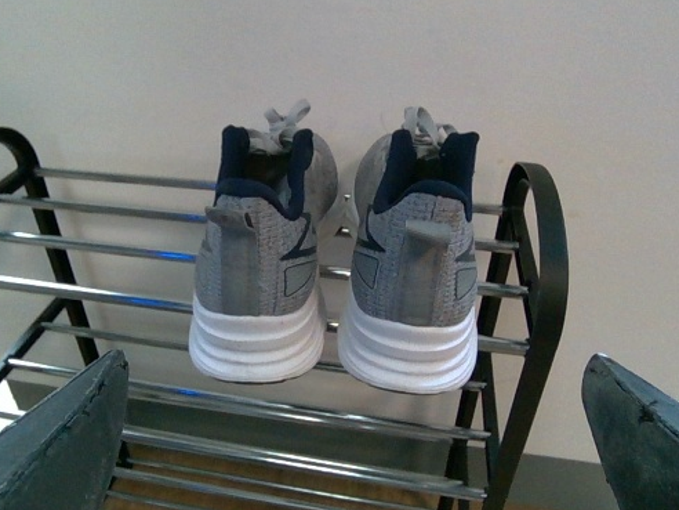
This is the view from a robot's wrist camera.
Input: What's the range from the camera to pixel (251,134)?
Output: 319 mm
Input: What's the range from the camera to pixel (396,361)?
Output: 314 mm
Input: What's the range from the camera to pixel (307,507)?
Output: 781 mm
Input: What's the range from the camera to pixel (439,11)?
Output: 456 mm
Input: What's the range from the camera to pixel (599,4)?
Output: 440 mm
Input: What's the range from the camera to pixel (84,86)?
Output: 535 mm
